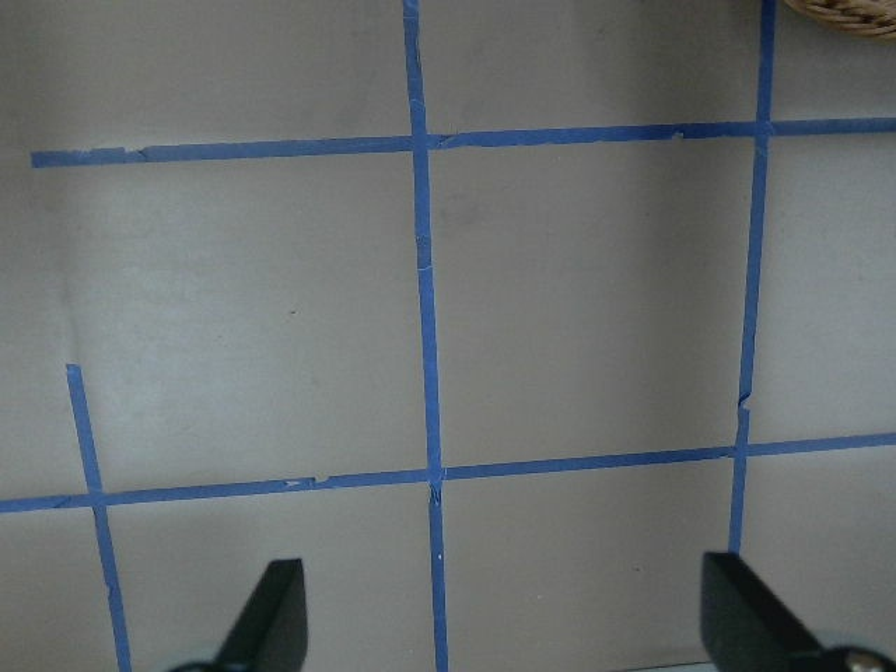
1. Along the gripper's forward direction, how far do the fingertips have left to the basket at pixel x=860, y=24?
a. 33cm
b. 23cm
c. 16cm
b
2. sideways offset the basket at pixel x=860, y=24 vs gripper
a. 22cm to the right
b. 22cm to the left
a
